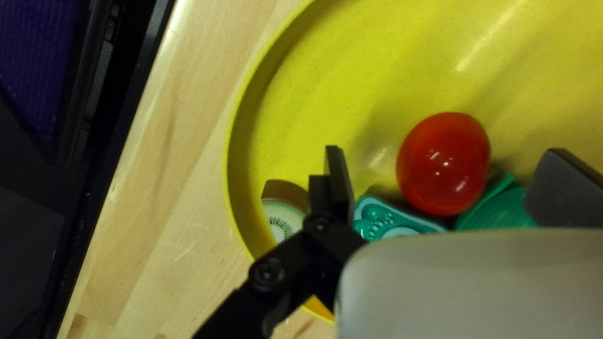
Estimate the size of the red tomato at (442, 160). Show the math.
Actual size ≈ 5.5 cm
Opposite edges: (435, 214), (450, 112)
Size in the image = sqrt((450 - 435)^2 + (214 - 112)^2) = 103 px
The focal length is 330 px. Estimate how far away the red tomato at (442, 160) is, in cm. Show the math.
Distance from the camera = focal length * actual size / size in the image = 330 * 5.5 / 103 = 17.6 cm
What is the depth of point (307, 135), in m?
0.188
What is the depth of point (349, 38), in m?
0.162
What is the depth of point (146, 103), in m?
0.189
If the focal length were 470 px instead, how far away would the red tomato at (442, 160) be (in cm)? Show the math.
Distance from the camera = focal length * actual size / size in the image = 470 * 5.5 / 103 = 25.1 cm
